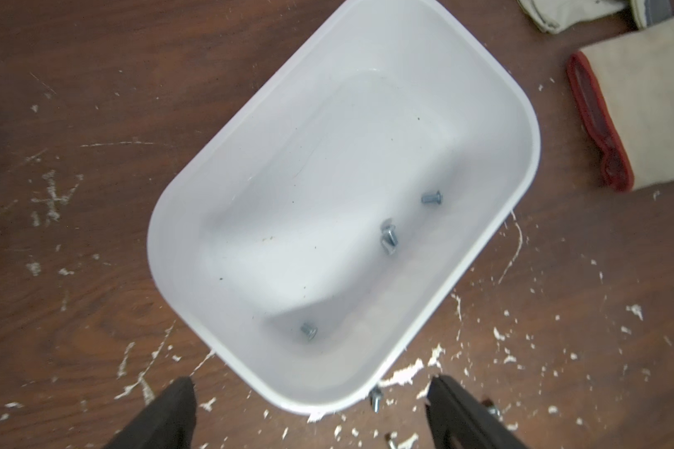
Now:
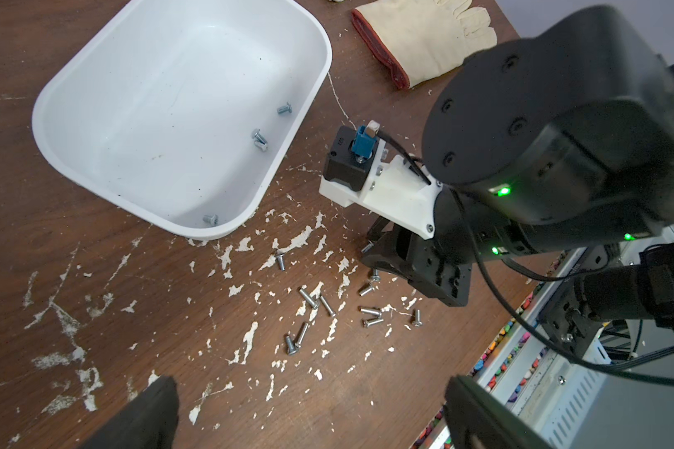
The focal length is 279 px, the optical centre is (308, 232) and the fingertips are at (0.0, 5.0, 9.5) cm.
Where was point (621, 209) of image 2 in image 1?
out of view
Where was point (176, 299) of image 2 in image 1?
[253, 408]
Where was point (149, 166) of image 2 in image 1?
[258, 248]
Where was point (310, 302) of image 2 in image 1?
out of view
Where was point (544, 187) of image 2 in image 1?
out of view
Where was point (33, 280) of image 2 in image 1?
[129, 350]
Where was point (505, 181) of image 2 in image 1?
out of view
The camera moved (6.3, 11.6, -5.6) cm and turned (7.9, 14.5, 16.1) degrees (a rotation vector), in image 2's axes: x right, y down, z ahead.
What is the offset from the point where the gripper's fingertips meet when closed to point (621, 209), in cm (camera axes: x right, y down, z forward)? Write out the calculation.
In image 1: out of view, so can't triangulate
Estimated depth ≈ 11.6 cm
Right of the camera = (x - centre x) * depth / focal length = (621 - 308) * 11.6 / 279 = 13.0 cm
Down from the camera = (y - centre y) * depth / focal length = (209 - 232) * 11.6 / 279 = -1.0 cm
Offset = (right, down, depth) - fingertips = (13.0, -1.0, 11.6) - (0.0, 5.0, 9.5) = (13.0, -6.0, 2.1) cm
Is that point where the fingertips would close? no
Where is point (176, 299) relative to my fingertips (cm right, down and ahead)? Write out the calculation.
In image 1: (253, 408)
Lens distortion: small
With the camera's turn undone = (253, 408) rotated by (-7.9, -14.5, -16.1) degrees = (233, 503)
Parallax in y = 503 - 299 = 204 px
Pixels from centre = 503 - 232 = 271 px
Depth = (focal length * move down - pixels from centre * move ahead) / parallax = (279 * 11.6 - 271 * (-5.6)) / 204 = (3236.4 - (-1517.6)) / 204 = 4754 / 204 = 23.3 cm
Right of the camera ≈ -11.1 cm
Down from the camera ≈ 5.2 cm
Offset = (right, down, depth) - fingertips = (-11.1, 5.2, 23.3) - (0.0, 5.0, 9.5) = (-11.1, 0.2, 13.8) cm
Is that point where the fingertips would close? no
